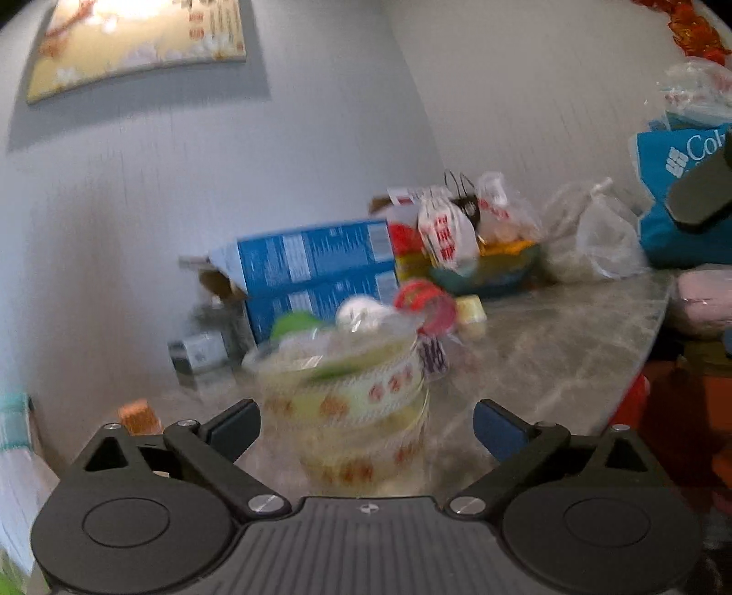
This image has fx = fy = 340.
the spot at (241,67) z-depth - 0.753 meters
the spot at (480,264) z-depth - 0.574 meters
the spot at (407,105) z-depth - 1.074 meters
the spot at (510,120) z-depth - 0.859 meters
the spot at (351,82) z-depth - 0.948 meters
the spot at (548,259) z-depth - 0.580 meters
